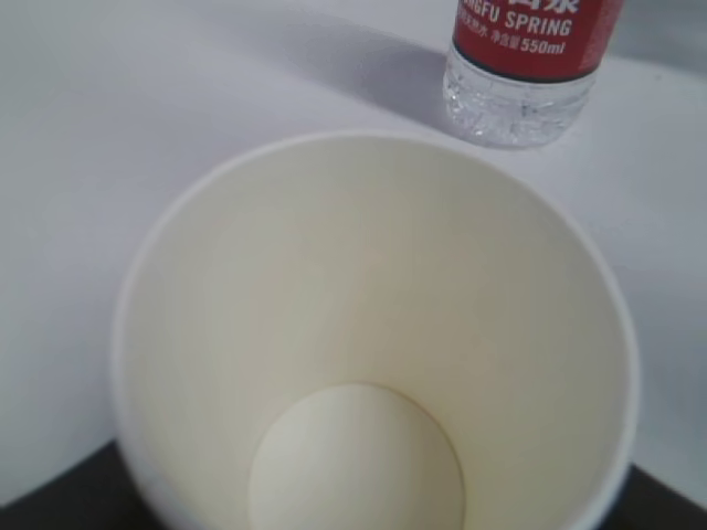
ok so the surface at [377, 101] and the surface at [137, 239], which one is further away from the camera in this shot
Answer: The surface at [377, 101]
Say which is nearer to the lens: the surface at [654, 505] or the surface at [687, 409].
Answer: The surface at [654, 505]
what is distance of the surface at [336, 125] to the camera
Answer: 9.8 inches
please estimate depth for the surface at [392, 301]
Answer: 5.2 inches
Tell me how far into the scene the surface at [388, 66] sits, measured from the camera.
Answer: 11.5 inches
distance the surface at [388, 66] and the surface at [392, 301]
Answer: 7.6 inches
